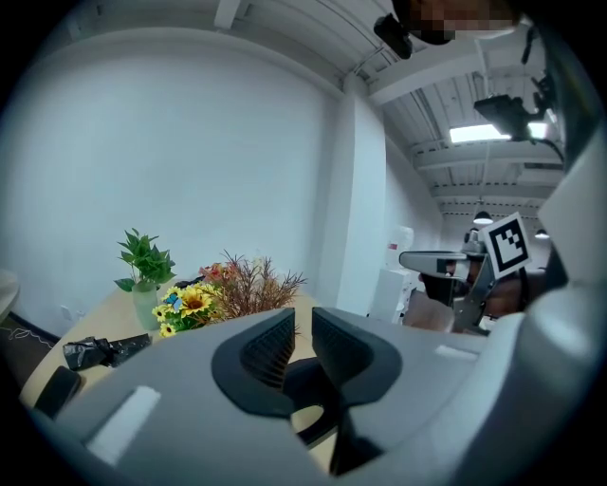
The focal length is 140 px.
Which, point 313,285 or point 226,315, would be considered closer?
point 226,315

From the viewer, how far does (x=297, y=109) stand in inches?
35.71

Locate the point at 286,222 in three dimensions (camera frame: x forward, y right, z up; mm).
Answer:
(1000, -113, 134)

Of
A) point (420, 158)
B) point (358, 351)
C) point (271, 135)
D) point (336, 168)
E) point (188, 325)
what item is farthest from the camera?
point (420, 158)

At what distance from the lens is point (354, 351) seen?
6.6 cm

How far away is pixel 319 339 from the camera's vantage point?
9.8cm

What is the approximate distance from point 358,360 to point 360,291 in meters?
1.241

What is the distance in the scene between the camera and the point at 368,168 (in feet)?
3.468

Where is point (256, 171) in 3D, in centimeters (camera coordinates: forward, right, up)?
(84.1, -29.7, 45.1)

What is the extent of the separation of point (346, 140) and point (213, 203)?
1.117 metres

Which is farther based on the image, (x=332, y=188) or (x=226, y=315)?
(x=332, y=188)

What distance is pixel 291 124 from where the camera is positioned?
0.909m

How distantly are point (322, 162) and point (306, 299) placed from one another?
1.045 m

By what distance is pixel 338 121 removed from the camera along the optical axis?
1.092 metres

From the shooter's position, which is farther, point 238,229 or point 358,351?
point 238,229

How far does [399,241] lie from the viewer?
129.4cm

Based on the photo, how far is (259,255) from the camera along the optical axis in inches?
35.71

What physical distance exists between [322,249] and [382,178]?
863 mm

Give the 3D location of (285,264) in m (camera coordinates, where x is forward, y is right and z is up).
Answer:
(1.032, -0.131, -0.168)

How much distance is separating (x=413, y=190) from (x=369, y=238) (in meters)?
2.001

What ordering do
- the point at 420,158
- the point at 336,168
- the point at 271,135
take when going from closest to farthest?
1. the point at 271,135
2. the point at 336,168
3. the point at 420,158

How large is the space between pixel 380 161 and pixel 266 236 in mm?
1227

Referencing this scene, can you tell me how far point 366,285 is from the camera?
117.5cm
